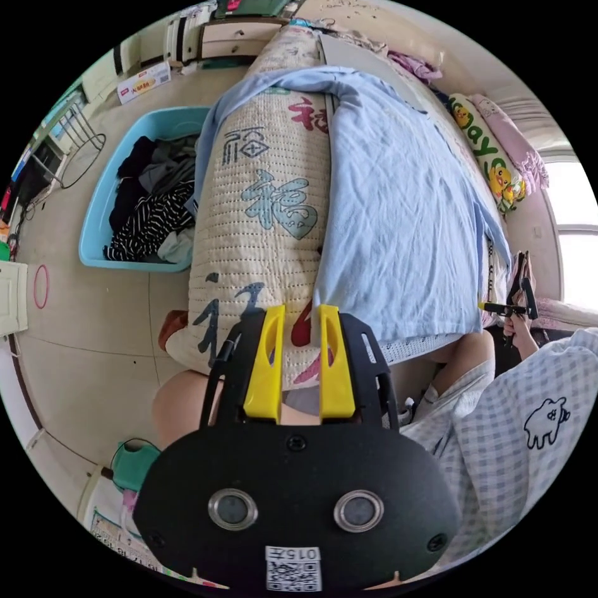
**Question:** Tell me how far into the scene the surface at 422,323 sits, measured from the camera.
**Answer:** 10.6 inches.

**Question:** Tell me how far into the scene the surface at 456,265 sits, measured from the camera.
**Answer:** 12.6 inches.

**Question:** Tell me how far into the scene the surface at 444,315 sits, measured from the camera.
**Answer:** 12.1 inches.

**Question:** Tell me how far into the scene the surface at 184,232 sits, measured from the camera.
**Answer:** 18.6 inches.

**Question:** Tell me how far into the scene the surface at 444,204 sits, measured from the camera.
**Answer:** 11.9 inches.

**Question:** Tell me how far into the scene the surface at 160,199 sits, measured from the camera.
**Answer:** 16.4 inches.

